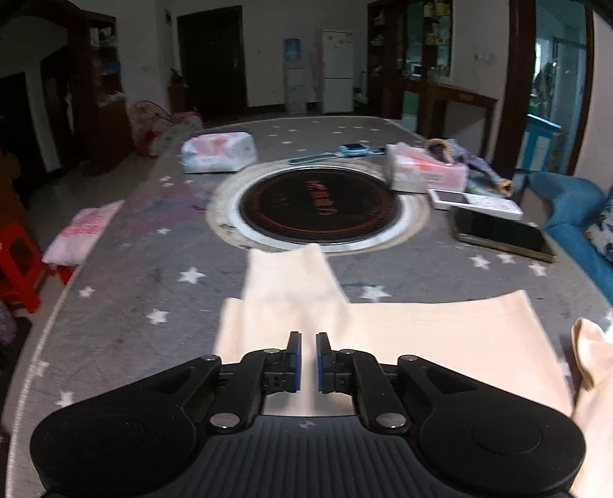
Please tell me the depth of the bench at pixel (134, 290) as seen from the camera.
About 25.6 centimetres
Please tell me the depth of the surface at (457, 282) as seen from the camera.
About 25.7 centimetres
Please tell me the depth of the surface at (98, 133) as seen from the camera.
About 234.5 centimetres
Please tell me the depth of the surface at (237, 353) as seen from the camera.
About 19.1 centimetres
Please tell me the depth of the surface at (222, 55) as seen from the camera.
About 330.6 centimetres
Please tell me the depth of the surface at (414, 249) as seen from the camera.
About 29.8 centimetres
